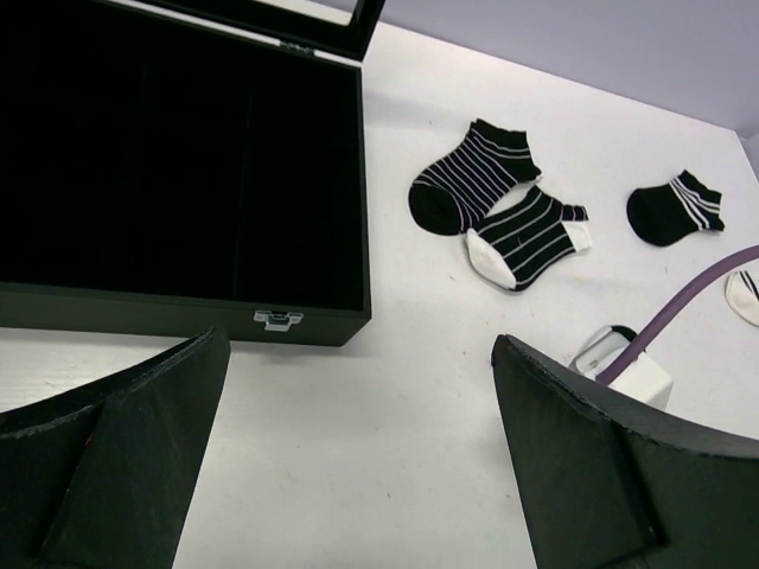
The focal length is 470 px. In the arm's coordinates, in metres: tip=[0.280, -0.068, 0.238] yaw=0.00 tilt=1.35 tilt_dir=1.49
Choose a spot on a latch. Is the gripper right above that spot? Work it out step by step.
Latch: pixel (278, 320)
Spot straight below the gripper: (259, 437)
Gap right in the picture ≈ -0.005 m (measured parallel to the ground, though from here the point appears right of the landing spot)
Gap up in the picture ≈ 0.067 m
Picture right, in the arm's axes = (cos(yaw), sin(yaw)) = (cos(0.00), sin(0.00)) = (1.000, 0.000)
Picture up, in the arm's axes = (-sin(yaw), cos(yaw)) = (0.000, 1.000)
Move = gap right · picture right + gap up · picture up = -0.005 · (1.000, 0.000) + 0.067 · (0.000, 1.000) = (-0.005, 0.067) m
New position = tip + move = (0.280, -0.068) + (-0.005, 0.067) = (0.275, -0.001) m
Distance to move = √((-0.005)² + 0.067²) = 0.067 m
Lined up (within 0.02 m)? 0.067 ≥ 0.02, so no
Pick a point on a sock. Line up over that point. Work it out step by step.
Sock: pixel (457, 190)
Spot straight below the gripper: (259, 437)
Gap right in the picture ≈ 0.173 m
Gap up in the picture ≈ 0.263 m
Picture right, in the arm's axes = (cos(yaw), sin(yaw)) = (cos(0.00), sin(0.00)) = (1.000, 0.000)
Picture up, in the arm's axes = (-sin(yaw), cos(yaw)) = (0.000, 1.000)
Move = gap right · picture right + gap up · picture up = 0.173 · (1.000, 0.000) + 0.263 · (0.000, 1.000) = (0.173, 0.263) m
New position = tip + move = (0.280, -0.068) + (0.173, 0.263) = (0.453, 0.195) m
Distance to move = √(0.173² + 0.263²) = 0.315 m
Already lined up (within 0.02 m)? 0.315 ≥ 0.02, so no
